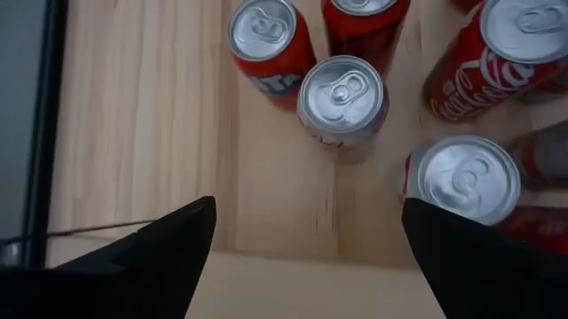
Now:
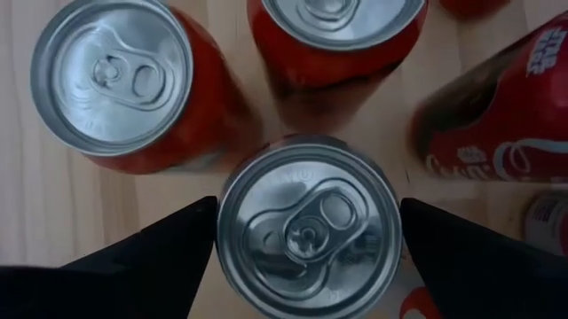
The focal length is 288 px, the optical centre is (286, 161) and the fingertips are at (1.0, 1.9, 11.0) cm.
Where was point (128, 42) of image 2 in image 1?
[269, 14]
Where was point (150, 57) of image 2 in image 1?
[278, 21]
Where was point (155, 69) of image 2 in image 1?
[279, 26]
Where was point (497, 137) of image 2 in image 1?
[453, 68]
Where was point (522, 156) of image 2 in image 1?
[464, 76]
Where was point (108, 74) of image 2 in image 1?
[259, 28]
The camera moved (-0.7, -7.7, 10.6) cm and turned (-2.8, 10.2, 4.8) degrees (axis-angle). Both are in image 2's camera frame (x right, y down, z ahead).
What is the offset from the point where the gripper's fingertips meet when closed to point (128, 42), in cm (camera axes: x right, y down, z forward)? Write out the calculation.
Match in image 1: (269, 14)
Lens distortion: small
Corrected for the turn = (269, 14) rotated by (2.8, -10.2, -4.8) degrees = (202, -5)
Disparity in x = 202 − 128 = 74 px
Pixels from centre = 202 − 286 = -84 px
Depth = (focal length × move right − pixels from centre × move ahead) ÷ disparity = (288 × (-0.7) − (-84) × 10.6) ÷ 74 = (-201.6 − (-890.4)) ÷ 74 = 688.8 ÷ 74 = 9.3 cm
Right of the camera = (x − centre x) × depth ÷ focal length = (128 − 286) × 9.3 ÷ 288 = -5.1 cm
Down from the camera = (y − centre y) × depth ÷ focal length = (42 − 161) × 9.3 ÷ 288 = -3.8 cm
From the fingertips = (right, down, depth) − fingertips = (-5.1, -3.8, 9.3) − (1.0, 1.9, 11.0) = (-6.1, -5.7, -1.7) cm
Between the fingers? no
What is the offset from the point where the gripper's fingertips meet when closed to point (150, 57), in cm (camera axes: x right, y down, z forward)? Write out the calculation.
Match in image 1: (278, 21)
Lens distortion: small
Corrected for the turn = (278, 21) rotated by (2.8, -10.2, -4.8) degrees = (212, 3)
Disparity in x = 212 − 150 = 62 px
Pixels from centre = 212 − 286 = -74 px
Depth = (focal length × move right − pixels from centre × move ahead) ÷ disparity = (288 × (-0.7) − (-74) × 10.6) ÷ 62 = (-201.6 − (-784.4)) ÷ 62 = 582.8 ÷ 62 = 9.4 cm
Right of the camera = (x − centre x) × depth ÷ focal length = (150 − 286) × 9.4 ÷ 288 = -4.4 cm
Down from the camera = (y − centre y) × depth ÷ focal length = (57 − 161) × 9.4 ÷ 288 = -3.4 cm
From the fingertips = (right, down, depth) − fingertips = (-4.4, -3.4, 9.4) − (1.0, 1.9, 11.0) = (-5.4, -5.3, -1.6) cm
Between the fingers? no
